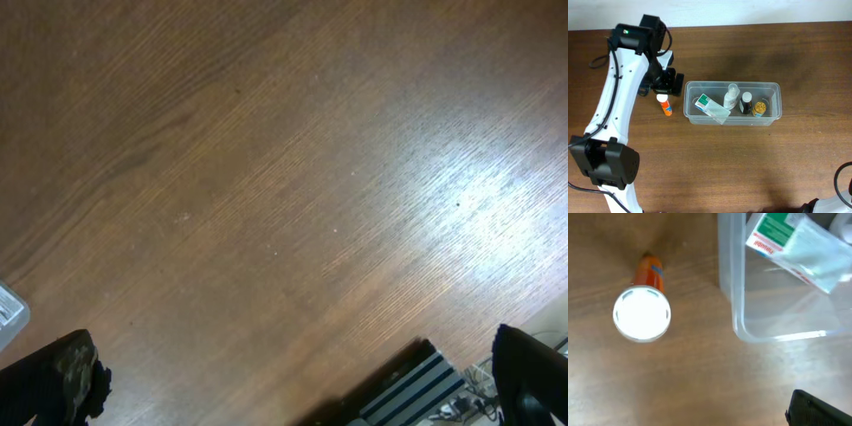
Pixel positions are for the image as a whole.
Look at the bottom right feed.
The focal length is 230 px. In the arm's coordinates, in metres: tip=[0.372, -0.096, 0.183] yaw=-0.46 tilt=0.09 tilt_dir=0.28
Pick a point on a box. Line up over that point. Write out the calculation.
Box: pixel (793, 239)
Going straight down, the gripper lands at: (668, 286)
Gap right in the image ~ 0.121 m
Gap up in the image ~ 0.057 m
Image right, in the arm's axes = (cos(yaw), sin(yaw)) = (cos(-0.46), sin(-0.46)) = (0.896, -0.444)
Image up, in the arm's axes = (-sin(yaw), cos(yaw)) = (0.444, 0.896)
Move = gap right * image right + gap up * image up = 0.121 * (0.896, -0.444) + 0.057 * (0.444, 0.896) = (0.134, -0.003) m
Goal = tip + move = (0.372, -0.096) + (0.134, -0.003) = (0.506, -0.099) m
Distance to move = sqrt(0.134**2 + (-0.003)**2) = 0.134 m
Lined up before moving (within 0.02 m)? 0.134 >= 0.02, so no
